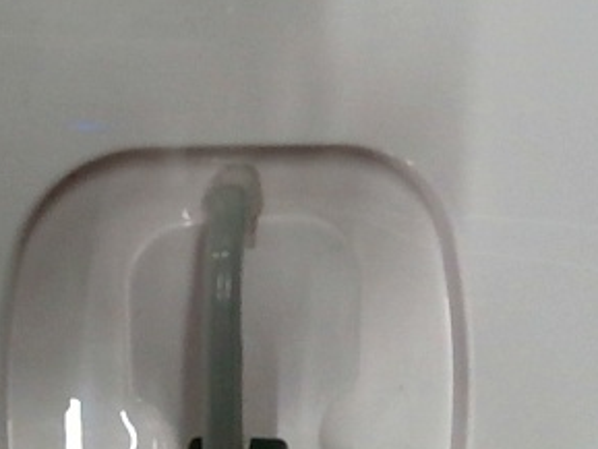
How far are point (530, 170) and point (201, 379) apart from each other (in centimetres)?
8.4

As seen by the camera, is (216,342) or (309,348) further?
(309,348)

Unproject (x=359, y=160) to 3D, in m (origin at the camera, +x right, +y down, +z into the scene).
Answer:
(0.013, -0.014, 0.174)

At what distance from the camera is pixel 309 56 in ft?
0.544

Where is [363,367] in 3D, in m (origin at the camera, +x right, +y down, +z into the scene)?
(0.014, 0.032, 0.182)

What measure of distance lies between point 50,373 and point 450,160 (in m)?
0.097

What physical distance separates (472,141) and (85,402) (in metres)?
0.100

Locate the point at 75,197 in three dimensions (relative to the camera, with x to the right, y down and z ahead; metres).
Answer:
(-0.046, -0.006, 0.165)

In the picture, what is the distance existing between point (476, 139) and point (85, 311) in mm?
91

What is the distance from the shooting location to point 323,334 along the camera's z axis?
178mm

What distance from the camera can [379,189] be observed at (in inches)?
6.93

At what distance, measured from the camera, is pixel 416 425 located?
0.610ft

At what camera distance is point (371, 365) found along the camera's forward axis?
0.182 metres

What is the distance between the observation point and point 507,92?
0.172 metres

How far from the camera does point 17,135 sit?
0.523ft

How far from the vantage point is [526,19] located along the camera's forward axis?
16.9 cm

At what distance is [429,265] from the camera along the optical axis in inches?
7.08

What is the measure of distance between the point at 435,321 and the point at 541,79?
58mm

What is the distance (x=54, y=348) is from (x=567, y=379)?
0.115 meters

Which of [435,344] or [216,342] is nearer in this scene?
[216,342]
